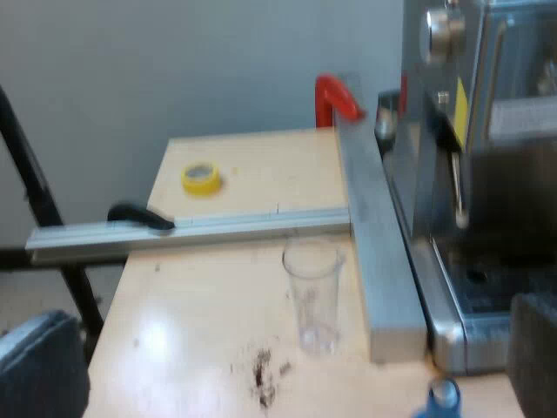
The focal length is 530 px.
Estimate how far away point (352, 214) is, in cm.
61.6
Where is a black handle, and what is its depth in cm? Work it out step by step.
Position in the image: (123, 211)
Opposite edges: (110, 210), (172, 221)
Size in the image = sqrt((172 - 110)^2 + (221 - 210)^2) = 63 px
True size: about 8.4 cm
Distance = focal length * true size / size in the image = 530 * 8.4 / 63 = 70.7 cm
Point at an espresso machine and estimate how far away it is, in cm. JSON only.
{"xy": [471, 163], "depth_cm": 51.5}
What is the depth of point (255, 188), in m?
0.77
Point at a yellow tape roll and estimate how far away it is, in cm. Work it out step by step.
Position in the image: (200, 178)
Opposite edges: (182, 179), (220, 179)
Size in the image = 220 - 182 = 38 px
True size: about 5.5 cm
Distance = focal length * true size / size in the image = 530 * 5.5 / 38 = 76.7 cm
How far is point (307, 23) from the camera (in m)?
0.99
